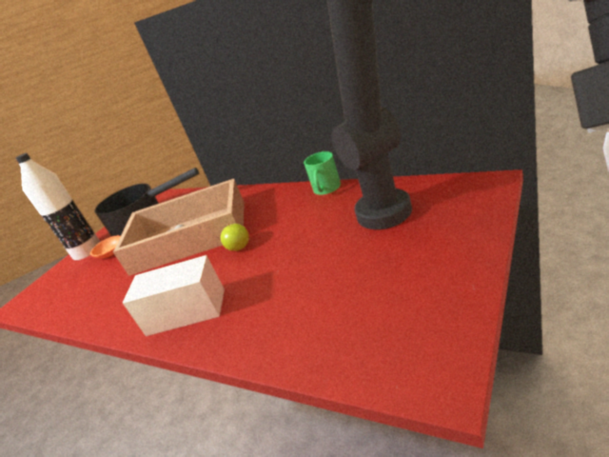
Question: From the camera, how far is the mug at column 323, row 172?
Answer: 1092 mm

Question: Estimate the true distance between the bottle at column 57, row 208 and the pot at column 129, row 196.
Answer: 232 mm

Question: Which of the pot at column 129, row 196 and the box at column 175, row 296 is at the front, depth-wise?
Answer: the box

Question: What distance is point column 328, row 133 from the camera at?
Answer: 1433 mm

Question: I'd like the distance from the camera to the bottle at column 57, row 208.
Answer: 1169 mm

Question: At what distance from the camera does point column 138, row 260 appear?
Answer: 1061 mm

